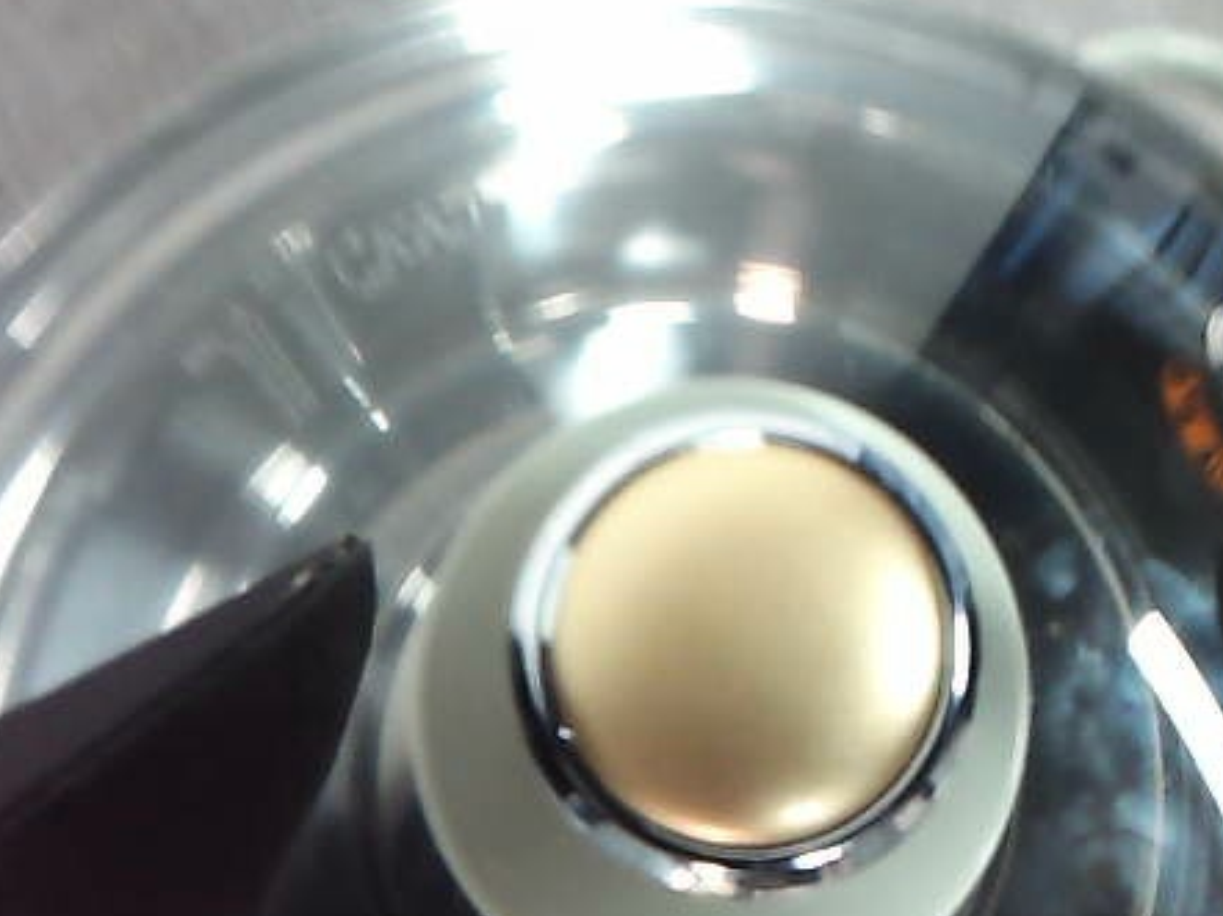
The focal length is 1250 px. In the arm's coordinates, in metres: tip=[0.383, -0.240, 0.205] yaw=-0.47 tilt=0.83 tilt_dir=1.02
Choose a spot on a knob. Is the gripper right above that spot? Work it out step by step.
Knob: pixel (756, 635)
Going straight down, the gripper lands at: (797, 571)
Error right in the picture: about -0.004 m
Error up in the picture: about -0.008 m
Picture right, in the arm's axes = (cos(yaw), sin(yaw)) = (cos(-0.47), sin(-0.47)) = (0.892, -0.453)
Picture up, in the arm's axes = (-sin(yaw), cos(yaw)) = (0.453, 0.892)
Move = error right * picture right + error up * picture up = -0.004 * (0.892, -0.453) + (-0.008) * (0.453, 0.892) = (-0.007, -0.005) m
Target = tip + move = (0.383, -0.240) + (-0.007, -0.005) = (0.376, -0.245) m
Distance to move = sqrt((-0.007)^2 + (-0.005)^2) = 0.009 m
Lined up (within 0.02 m)? 0.009 < 0.02, so yes
